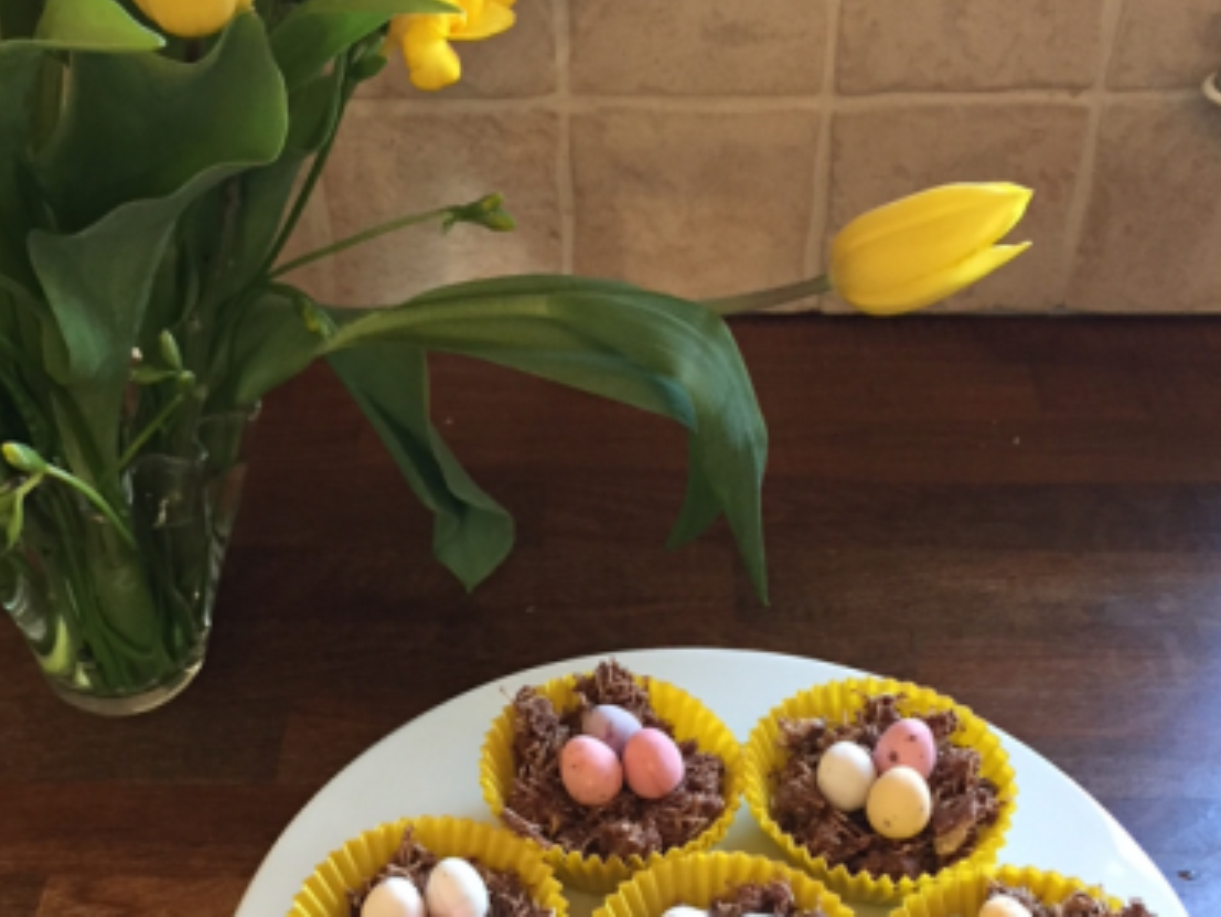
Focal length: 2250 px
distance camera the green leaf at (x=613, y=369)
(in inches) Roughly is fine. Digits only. 24
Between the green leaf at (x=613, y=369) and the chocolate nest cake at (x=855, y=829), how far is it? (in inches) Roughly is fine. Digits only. 6
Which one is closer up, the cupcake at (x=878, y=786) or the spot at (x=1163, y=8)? cupcake at (x=878, y=786)
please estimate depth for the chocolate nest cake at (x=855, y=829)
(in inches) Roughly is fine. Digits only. 24
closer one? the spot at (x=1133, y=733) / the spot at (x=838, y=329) spot at (x=1133, y=733)
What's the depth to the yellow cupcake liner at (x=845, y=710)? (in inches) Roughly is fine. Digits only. 26
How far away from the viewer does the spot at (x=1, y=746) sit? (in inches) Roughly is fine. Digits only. 27
